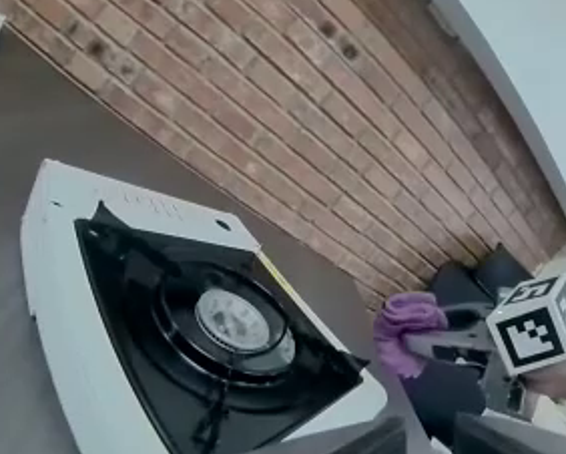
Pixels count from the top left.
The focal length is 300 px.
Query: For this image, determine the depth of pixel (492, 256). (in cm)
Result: 75.9 centimetres
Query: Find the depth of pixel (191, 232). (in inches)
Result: 14.0 inches
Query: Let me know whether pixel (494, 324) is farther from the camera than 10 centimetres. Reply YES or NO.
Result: YES
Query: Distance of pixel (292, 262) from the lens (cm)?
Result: 70.5 centimetres
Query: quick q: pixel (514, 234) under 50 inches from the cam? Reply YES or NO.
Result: YES
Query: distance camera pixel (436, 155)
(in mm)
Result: 770 millimetres
